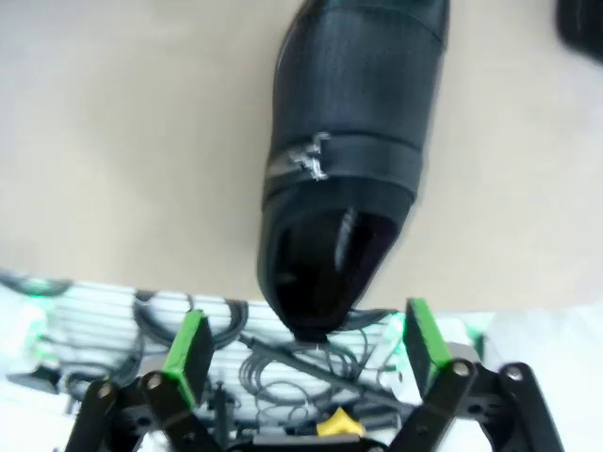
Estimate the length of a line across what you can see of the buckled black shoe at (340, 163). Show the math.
Actual size ≈ 8.1 cm
Edges: (270, 150), (418, 178)
Size in the image = √((418 − 270)² + (178 − 150)²) = 151 px
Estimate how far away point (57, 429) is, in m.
0.610
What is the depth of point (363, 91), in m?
0.161
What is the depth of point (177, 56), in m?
0.189
